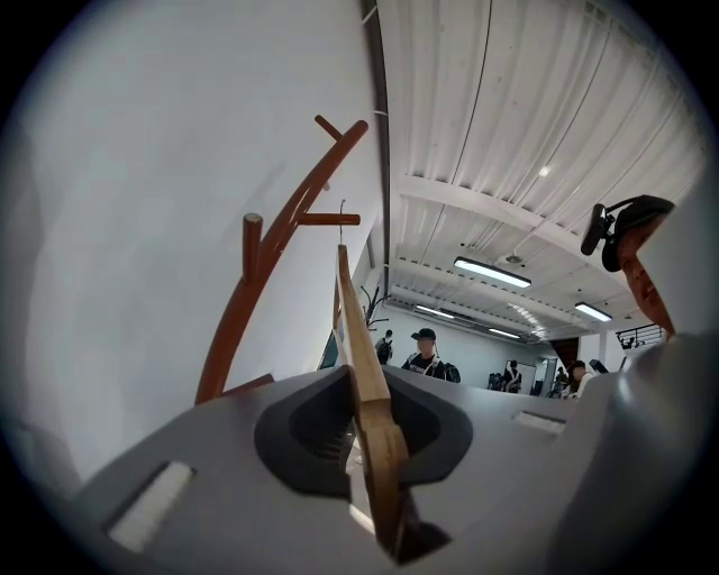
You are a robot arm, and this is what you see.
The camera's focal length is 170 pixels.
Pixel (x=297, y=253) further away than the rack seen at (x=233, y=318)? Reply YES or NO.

YES

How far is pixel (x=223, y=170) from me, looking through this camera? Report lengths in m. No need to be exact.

0.28 meters

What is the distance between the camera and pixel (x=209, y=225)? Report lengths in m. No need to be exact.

0.30 meters

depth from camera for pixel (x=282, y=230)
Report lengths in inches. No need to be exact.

8 inches

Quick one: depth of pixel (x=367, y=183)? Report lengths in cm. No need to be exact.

122 centimeters

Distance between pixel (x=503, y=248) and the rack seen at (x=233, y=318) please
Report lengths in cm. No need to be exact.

266 centimeters

